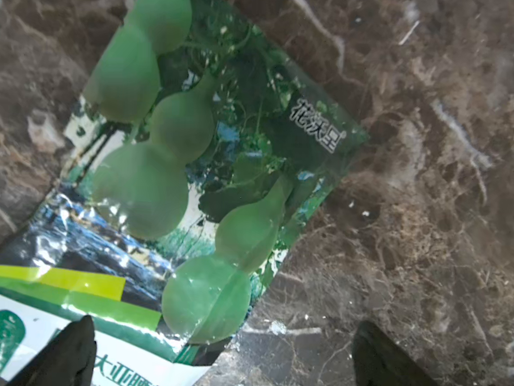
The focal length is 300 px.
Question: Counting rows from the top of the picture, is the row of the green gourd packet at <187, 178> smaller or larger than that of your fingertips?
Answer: smaller

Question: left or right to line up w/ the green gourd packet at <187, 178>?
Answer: left

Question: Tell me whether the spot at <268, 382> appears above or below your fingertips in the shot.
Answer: below

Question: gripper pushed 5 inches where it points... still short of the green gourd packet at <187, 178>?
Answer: no

